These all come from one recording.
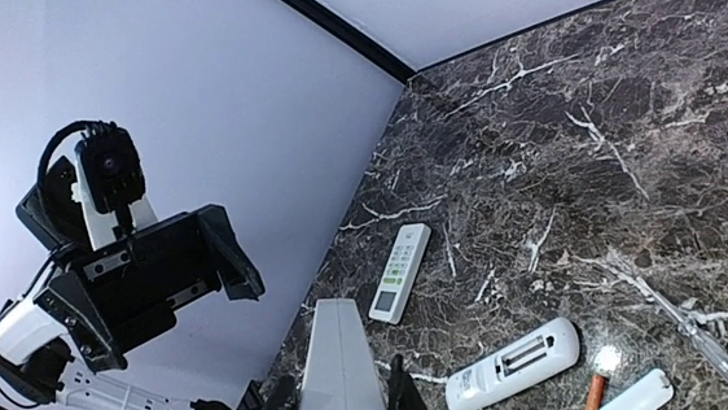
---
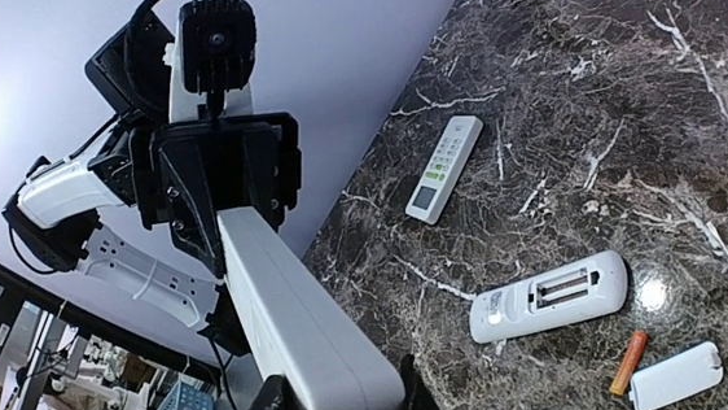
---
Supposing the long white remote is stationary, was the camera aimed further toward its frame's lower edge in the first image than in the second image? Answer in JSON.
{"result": "no"}

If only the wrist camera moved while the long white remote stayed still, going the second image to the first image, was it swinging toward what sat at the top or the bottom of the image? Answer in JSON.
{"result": "the top"}

